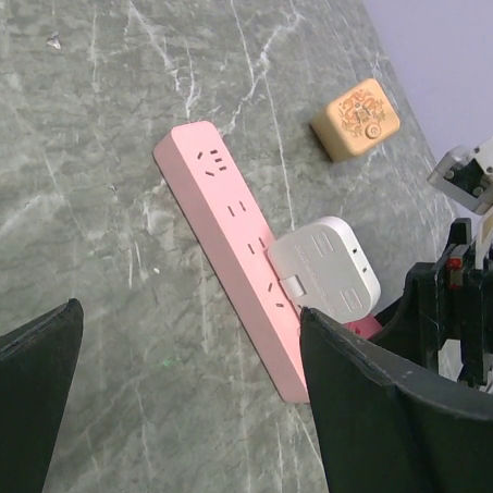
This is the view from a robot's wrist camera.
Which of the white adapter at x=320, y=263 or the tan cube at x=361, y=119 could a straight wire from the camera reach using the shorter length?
The white adapter
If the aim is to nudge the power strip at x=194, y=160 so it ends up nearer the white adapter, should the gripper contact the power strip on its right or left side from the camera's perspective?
Left
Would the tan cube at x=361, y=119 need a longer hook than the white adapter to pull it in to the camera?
Yes
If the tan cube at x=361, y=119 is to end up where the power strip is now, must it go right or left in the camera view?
Left
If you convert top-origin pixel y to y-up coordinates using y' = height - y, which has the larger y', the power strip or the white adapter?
The power strip
